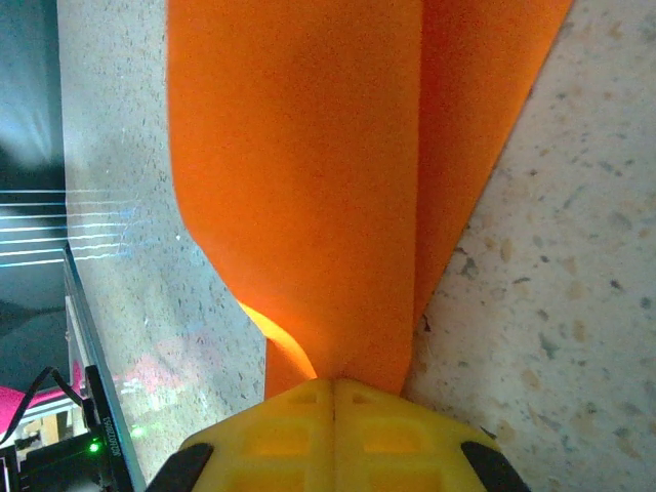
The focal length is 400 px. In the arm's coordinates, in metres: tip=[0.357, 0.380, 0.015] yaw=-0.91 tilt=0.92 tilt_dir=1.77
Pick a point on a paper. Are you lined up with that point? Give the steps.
Paper: at (308, 154)
Where the gripper would land, going straight down: (355, 391)
Error right in the picture ≈ -0.001 m
Error up in the picture ≈ 0.055 m
Picture right, in the arm's axes = (cos(yaw), sin(yaw)) = (cos(-0.91), sin(-0.91)) = (0.614, -0.790)
Picture up, in the arm's axes = (-sin(yaw), cos(yaw)) = (0.790, 0.614)
Move = error right * picture right + error up * picture up = -0.001 * (0.614, -0.790) + 0.055 * (0.790, 0.614) = (0.043, 0.035) m
New position = tip + move = (0.357, 0.380) + (0.043, 0.035) = (0.400, 0.415) m
Distance to move = sqrt(0.043^2 + 0.035^2) = 0.055 m
Lined up (within 0.02 m)? 0.055 >= 0.02, so no
